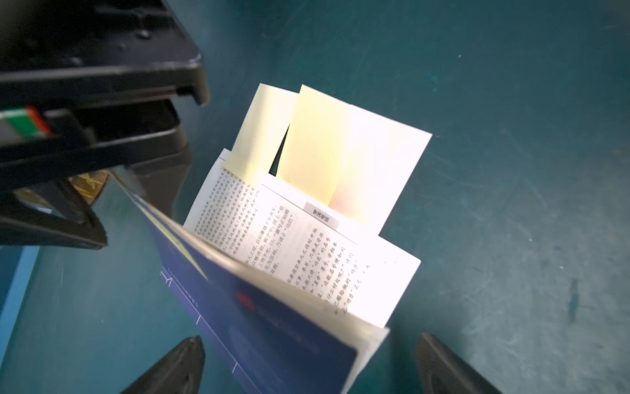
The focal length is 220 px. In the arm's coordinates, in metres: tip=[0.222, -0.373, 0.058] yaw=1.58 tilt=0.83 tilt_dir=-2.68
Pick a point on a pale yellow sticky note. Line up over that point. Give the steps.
Pale yellow sticky note: at (341, 160)
Spot straight below the gripper: (341, 311)
Gap right in the picture ≈ 0.002 m
Gap up in the picture ≈ 0.090 m
Picture right, in the arm's axes = (cos(yaw), sin(yaw)) = (cos(1.58), sin(1.58)) = (-0.009, 1.000)
Picture up, in the arm's axes = (-sin(yaw), cos(yaw)) = (-1.000, -0.009)
Move = gap right * picture right + gap up * picture up = 0.002 * (-0.009, 1.000) + 0.090 * (-1.000, -0.009) = (-0.090, 0.001) m
Target = tip + move = (0.222, -0.373) + (-0.090, 0.001) = (0.132, -0.372) m
Length of the move = sqrt((-0.090)^2 + 0.001^2) = 0.090 m
Already lined up (within 0.02 m)? 0.090 >= 0.02, so no
